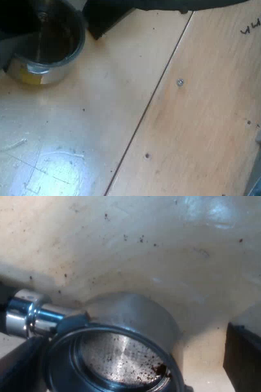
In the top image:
In three-dimensional space, how far apart are the holder at (47, 68) and the table at (162, 160)?
[A] 229 mm [B] 116 mm
B
How far is it from point (132, 79) over to point (175, 154)?
[A] 19 mm [B] 71 mm [C] 36 mm
B
Would you say the holder at (47, 68) lies more than 400 mm from where the camera is?
[A] Yes [B] No
B
From where this photo was taken, how far away is the table at (162, 160)?
[A] 215 mm [B] 103 mm [C] 311 mm [D] 149 mm
C
